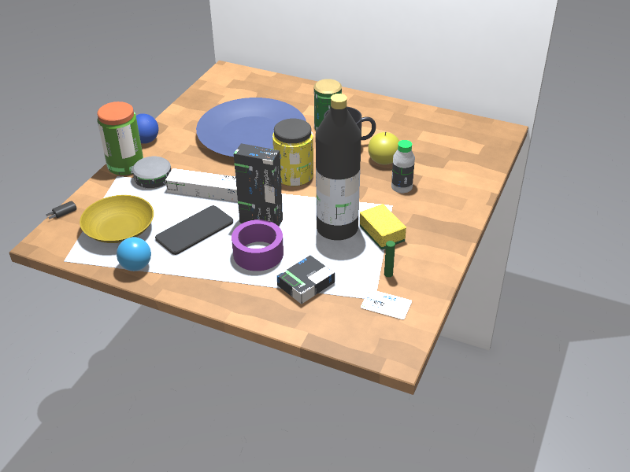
1. What's the distance from my viewpoint to the sponge seen at (382, 226)? Answer in cm.
164
2. Please estimate how far the sponge seen at (382, 226) lies from the box seen at (201, 184). Answer in cm.
41
3. What distance separates the bottle seen at (403, 167) from the camera? Answer in cm.
175
4. What's the distance from my viewpoint to pixel (411, 366)? Answer in cm.
141
